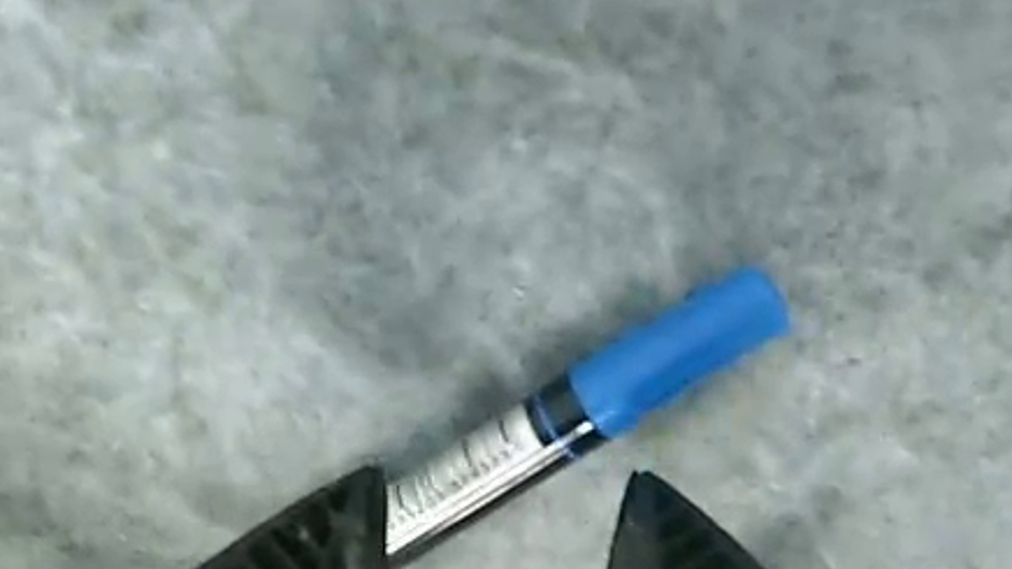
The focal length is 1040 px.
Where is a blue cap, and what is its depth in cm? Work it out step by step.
Pixel: (727, 319)
Edges: (585, 407), (776, 288)
Span in the image = √((776 - 585)² + (407 - 288)²) = 225 px
Physical span ≈ 2.6 cm
Distance = focal length × physical span / span in the image = 1040 × 2.6 / 225 = 12.0 cm
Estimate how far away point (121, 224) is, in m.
0.13
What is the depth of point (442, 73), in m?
0.12
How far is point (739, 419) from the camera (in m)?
0.14
